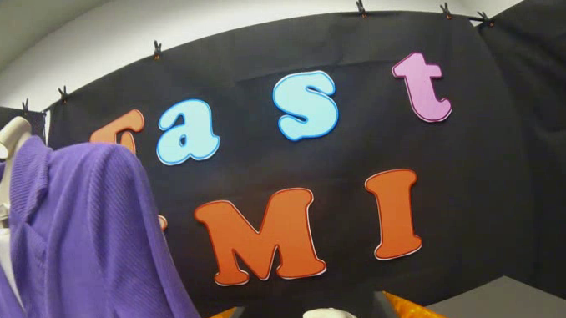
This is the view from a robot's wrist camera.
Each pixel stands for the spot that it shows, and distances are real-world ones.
Between pixel (331, 282) and pixel (467, 146), how far is it? No need to be exact. Tell me briefly. Answer: About 699 mm.
Is the distance from the camera to pixel (467, 146) greater than the distance to pixel (115, 99)? True or false? Answer: False.
How far from the camera would you say pixel (193, 229) is? No need to be exact. Tell me briefly. Answer: The depth is 823 mm.
